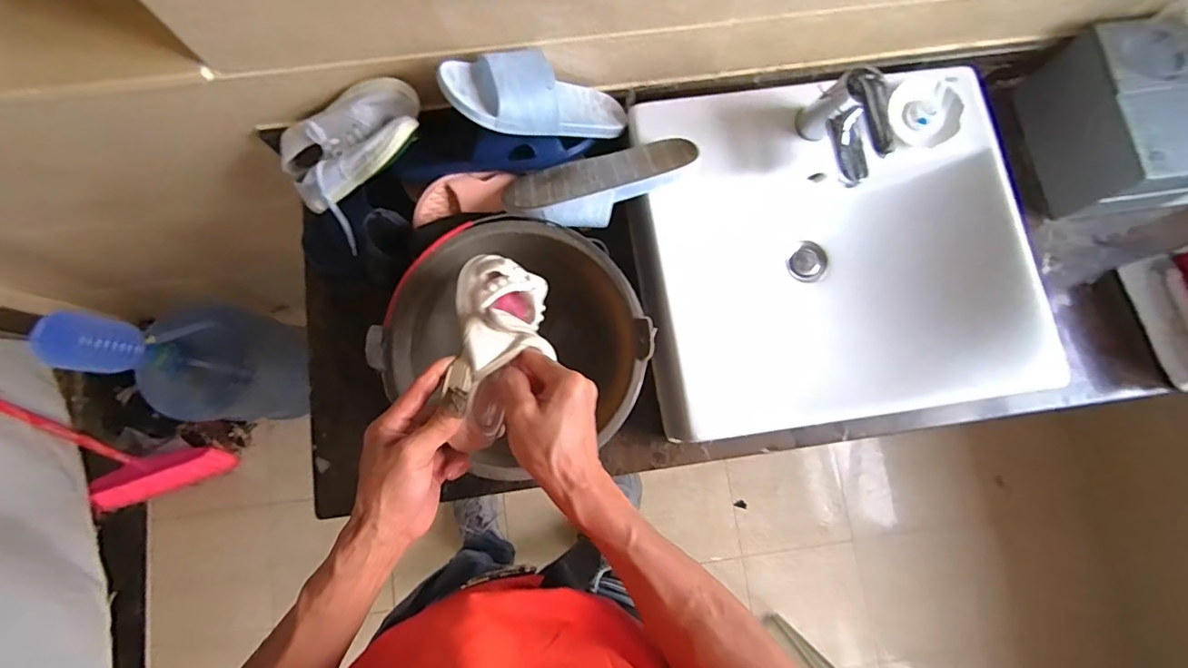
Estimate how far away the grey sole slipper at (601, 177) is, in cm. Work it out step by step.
Opposite edges: (501, 203), (699, 153)
Real span across the view ≈ 25.4 cm
Apparent span = √((699 - 501)² + (203 - 153)²) = 204 px
Focal length ≈ 510 px
Depth = focal length × real span / apparent span = 510 × 25.4 / 204 = 63.5 cm
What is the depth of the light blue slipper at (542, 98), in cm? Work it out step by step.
Opposite edges: (442, 94), (616, 100)
Real span across the view ≈ 20.9 cm
Apparent span = √((616 - 442)² + (100 - 94)²) = 174 px
Depth = focal length × real span / apparent span = 510 × 20.9 / 174 = 61.3 cm
